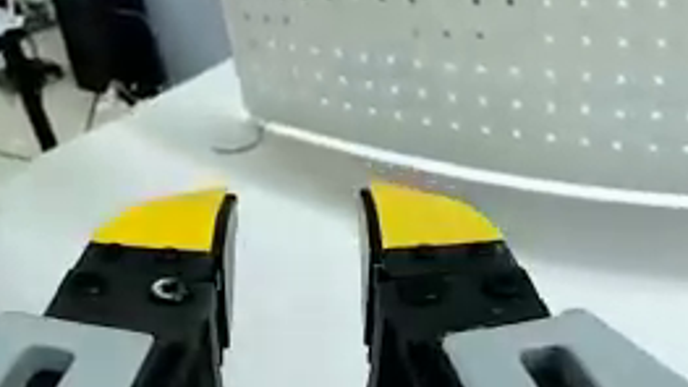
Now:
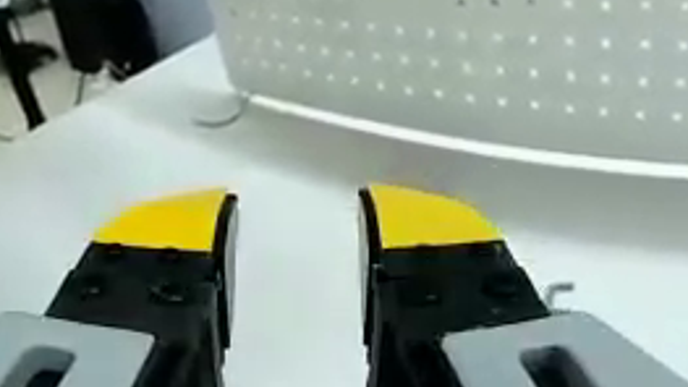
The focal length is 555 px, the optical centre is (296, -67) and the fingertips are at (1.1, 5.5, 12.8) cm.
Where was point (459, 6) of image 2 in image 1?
[476, 39]
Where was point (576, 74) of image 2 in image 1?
[590, 108]
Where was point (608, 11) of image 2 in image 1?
[624, 48]
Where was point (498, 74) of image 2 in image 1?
[514, 107]
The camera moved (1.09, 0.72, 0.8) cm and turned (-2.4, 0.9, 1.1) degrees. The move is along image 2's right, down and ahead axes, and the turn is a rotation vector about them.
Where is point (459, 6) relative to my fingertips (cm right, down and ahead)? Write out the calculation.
Match in image 1: (476, 39)
Lens distortion: small
Without the rotation = (476, 39) rotated by (2.4, -0.9, -1.1) degrees = (467, 11)
Disparity in x = 467 - 459 = 8 px, too small to triangulate
Estimated depth ≈ 36.6 cm
Right of the camera ≈ 11.1 cm
Down from the camera ≈ 5.0 cm
From the fingertips = (right, down, depth) - fingertips = (11.1, 5.0, 36.6) - (1.1, 5.5, 12.8) = (10.0, -0.5, 23.8) cm
Between the fingers? no
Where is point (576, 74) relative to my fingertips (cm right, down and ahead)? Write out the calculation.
Match in image 1: (590, 108)
Lens distortion: too large to triangulate
Estimated depth ≈ 32.1 cm
Right of the camera ≈ 18.3 cm
Down from the camera ≈ 9.2 cm
From the fingertips = (right, down, depth) - fingertips = (18.3, 9.2, 32.1) - (1.1, 5.5, 12.8) = (17.2, 3.7, 19.3) cm
Between the fingers? no
